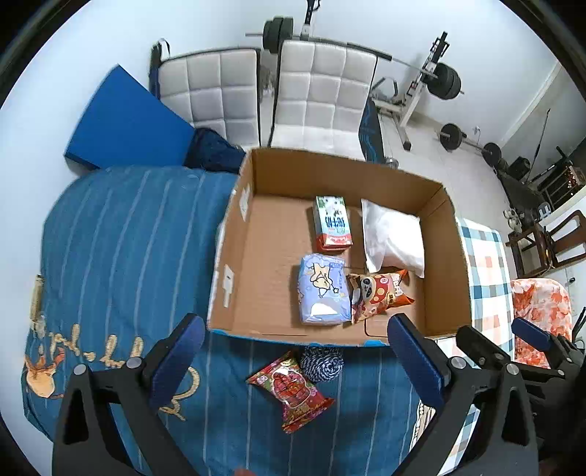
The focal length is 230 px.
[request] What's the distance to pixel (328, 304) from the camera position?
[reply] about 29.3 centimetres
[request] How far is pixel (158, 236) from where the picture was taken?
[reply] about 33.5 centimetres
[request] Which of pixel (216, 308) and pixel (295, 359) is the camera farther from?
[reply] pixel (295, 359)
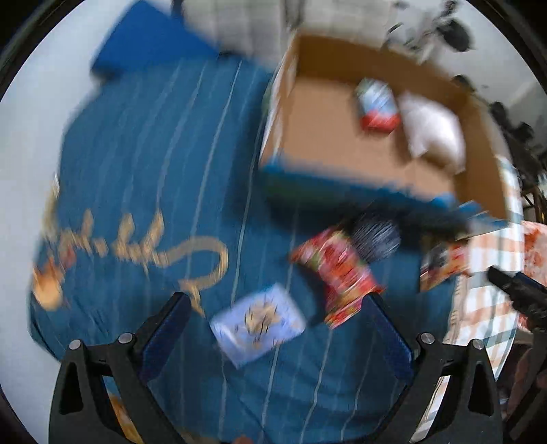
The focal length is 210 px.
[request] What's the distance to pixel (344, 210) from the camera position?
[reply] about 25.2 centimetres
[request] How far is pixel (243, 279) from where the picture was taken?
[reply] about 26.8 centimetres
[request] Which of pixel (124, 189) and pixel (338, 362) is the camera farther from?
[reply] pixel (124, 189)
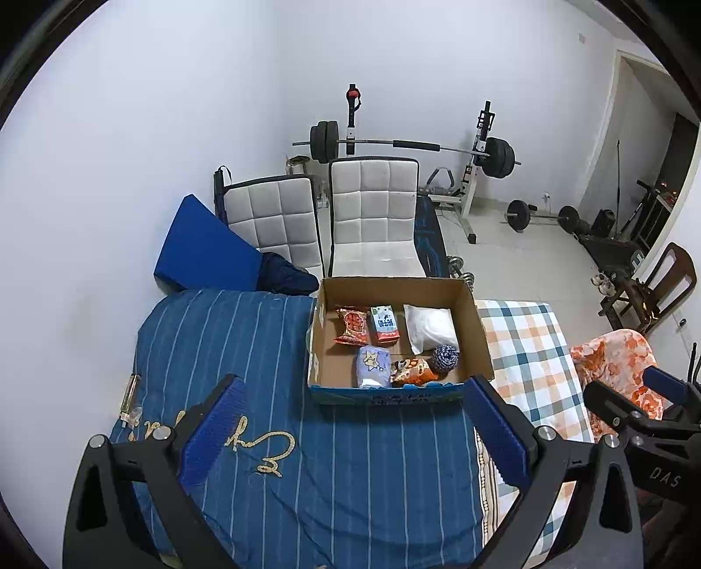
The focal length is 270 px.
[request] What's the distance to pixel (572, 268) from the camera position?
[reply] about 186.4 centimetres
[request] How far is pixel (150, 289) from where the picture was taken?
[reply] about 60.5 centimetres
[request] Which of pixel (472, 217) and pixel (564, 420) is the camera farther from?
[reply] pixel (472, 217)
